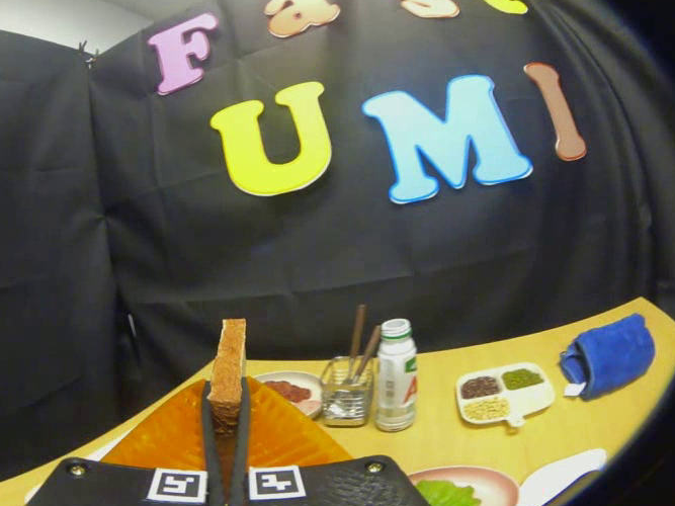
The surface at (422, 207): less than 100 cm from camera?
=> yes
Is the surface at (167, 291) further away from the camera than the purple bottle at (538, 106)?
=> I can't see the purple bottle here.
Find a wooden table. Give the pixel, then the depth in cm.
=> (441, 439), 39 cm
